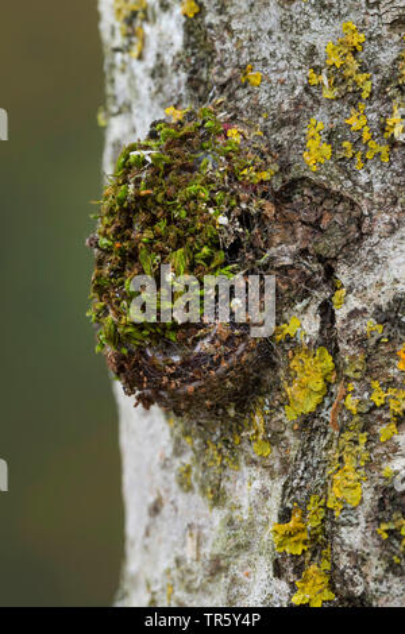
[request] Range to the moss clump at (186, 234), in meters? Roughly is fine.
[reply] 0.28 m.
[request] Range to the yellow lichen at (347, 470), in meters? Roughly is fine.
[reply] 0.27 m.
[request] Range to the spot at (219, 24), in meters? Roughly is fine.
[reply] 0.30 m.
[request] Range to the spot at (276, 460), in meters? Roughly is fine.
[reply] 0.29 m.
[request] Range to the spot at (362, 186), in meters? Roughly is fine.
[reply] 0.28 m.
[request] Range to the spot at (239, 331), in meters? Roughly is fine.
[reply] 0.28 m.
